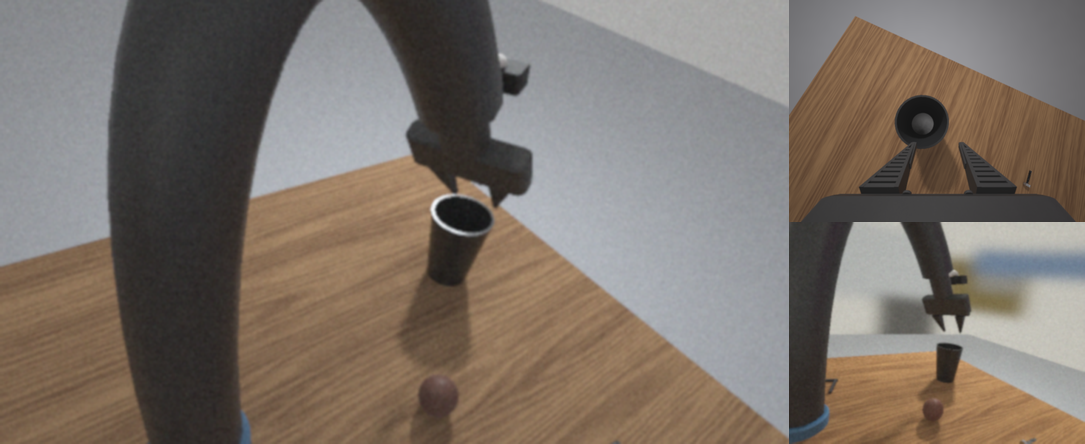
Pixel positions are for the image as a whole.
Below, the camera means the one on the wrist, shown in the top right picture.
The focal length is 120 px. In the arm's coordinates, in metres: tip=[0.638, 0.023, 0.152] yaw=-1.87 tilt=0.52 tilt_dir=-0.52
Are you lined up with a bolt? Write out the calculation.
Bolt: pixel (1028, 179)
Where the gripper would land: (931, 137)
Gap right in the image ≈ 0.237 m
Gap up in the image ≈ -0.106 m
Image right, in the arm's axes = (cos(yaw), sin(yaw)) = (cos(-1.87), sin(-1.87)) = (-0.295, -0.956)
Image up, in the arm's axes = (-sin(yaw), cos(yaw)) = (0.956, -0.295)
Move = gap right · image right + gap up · image up = 0.237 · (-0.295, -0.956) + (-0.106) · (0.956, -0.295) = (-0.171, -0.195) m
Target = tip + move = (0.638, 0.023) + (-0.171, -0.195) = (0.467, -0.172) m
Length of the move = √((-0.171)² + (-0.195)²) = 0.259 m
Lined up (within 0.02 m)? 0.259 ≥ 0.02, so no
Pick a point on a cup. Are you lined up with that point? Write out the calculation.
Cup: pixel (922, 121)
Where the gripper would land: (931, 137)
Gap right in the image ≈ -0.019 m
Gap up in the image ≈ 0.034 m
Image right, in the arm's axes = (cos(yaw), sin(yaw)) = (cos(-1.87), sin(-1.87)) = (-0.295, -0.956)
Image up, in the arm's axes = (-sin(yaw), cos(yaw)) = (0.956, -0.295)
Move = gap right · image right + gap up · image up = -0.019 · (-0.295, -0.956) + 0.034 · (0.956, -0.295) = (0.038, 0.008) m
Target = tip + move = (0.638, 0.023) + (0.038, 0.008) = (0.676, 0.031) m
Length of the move = √(0.038² + 0.008²) = 0.039 m
Lined up (within 0.02 m)? 0.039 ≥ 0.02, so no
